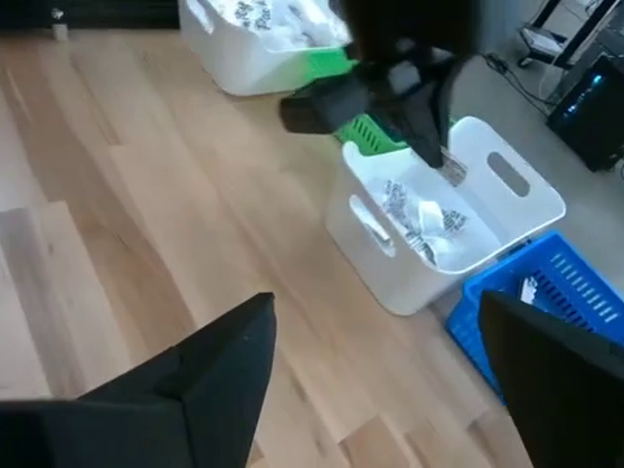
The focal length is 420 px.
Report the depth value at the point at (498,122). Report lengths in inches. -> The point at (498,122) sits about 95.3 inches away.
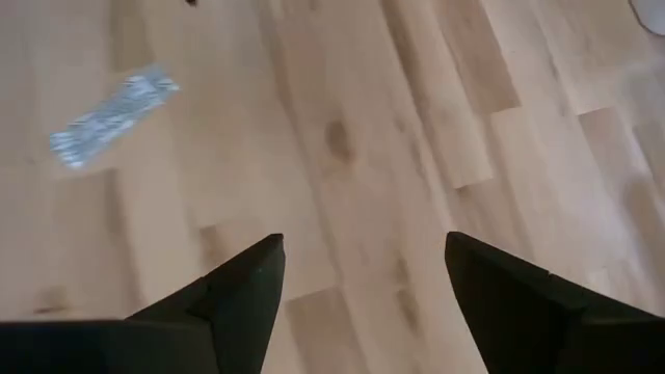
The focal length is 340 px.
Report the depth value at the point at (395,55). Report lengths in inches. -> The point at (395,55) sits about 10.5 inches away.
